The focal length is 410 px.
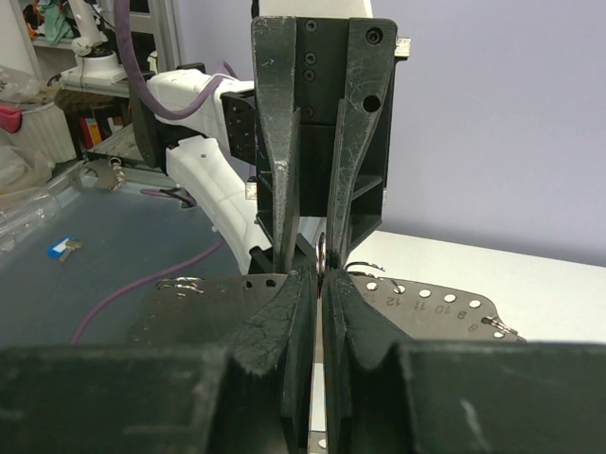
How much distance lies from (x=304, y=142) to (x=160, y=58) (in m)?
0.538

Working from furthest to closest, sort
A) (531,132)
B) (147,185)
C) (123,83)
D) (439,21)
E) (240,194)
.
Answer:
1. (123,83)
2. (147,185)
3. (531,132)
4. (439,21)
5. (240,194)

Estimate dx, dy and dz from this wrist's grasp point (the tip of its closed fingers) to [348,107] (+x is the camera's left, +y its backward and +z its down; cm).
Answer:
(-1.5, -3.3, -7.1)

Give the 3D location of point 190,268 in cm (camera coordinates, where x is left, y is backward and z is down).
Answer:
(17.2, -64.4, 6.3)

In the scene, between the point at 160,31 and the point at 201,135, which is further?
the point at 160,31

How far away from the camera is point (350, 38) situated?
186 millimetres

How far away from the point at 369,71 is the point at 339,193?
0.207 feet

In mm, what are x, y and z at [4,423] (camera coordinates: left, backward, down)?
(22, -32, 15)

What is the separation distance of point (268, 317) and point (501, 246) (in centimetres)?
71.5

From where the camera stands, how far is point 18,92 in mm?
2235

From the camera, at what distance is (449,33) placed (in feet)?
1.766

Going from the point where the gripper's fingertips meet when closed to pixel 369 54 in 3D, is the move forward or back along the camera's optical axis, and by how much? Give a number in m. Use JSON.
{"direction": "forward", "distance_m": 0.036}

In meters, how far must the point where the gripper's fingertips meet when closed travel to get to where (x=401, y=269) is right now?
0.528

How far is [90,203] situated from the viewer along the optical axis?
0.777 meters

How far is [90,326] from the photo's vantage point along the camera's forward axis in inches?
21.68

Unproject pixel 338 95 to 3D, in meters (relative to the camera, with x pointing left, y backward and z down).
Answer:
(-0.018, -0.203, -0.065)

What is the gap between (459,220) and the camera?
70.5cm

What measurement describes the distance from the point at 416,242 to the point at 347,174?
0.569 m

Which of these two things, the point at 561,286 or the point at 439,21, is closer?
the point at 439,21

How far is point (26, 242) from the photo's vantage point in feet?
2.246

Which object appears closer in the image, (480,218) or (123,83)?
(480,218)

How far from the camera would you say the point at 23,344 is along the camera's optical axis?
51.8 cm

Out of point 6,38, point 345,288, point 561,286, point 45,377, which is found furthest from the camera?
point 6,38

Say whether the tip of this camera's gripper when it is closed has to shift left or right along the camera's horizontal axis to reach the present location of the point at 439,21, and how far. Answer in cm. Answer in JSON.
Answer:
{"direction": "right", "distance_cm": 17.6}

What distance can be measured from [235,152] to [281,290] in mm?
269

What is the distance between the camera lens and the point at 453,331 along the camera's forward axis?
145 mm

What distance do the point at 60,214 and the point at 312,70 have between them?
0.702m
